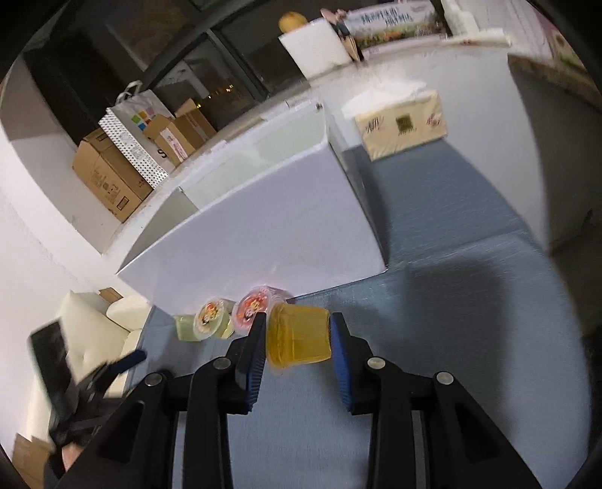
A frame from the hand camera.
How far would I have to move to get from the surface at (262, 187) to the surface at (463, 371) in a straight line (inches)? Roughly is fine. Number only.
7
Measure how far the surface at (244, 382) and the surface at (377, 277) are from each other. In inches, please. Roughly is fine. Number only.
6
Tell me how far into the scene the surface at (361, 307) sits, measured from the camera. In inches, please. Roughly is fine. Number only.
7
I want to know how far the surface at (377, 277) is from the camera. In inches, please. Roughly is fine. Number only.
7
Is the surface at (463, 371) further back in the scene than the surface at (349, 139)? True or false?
False.
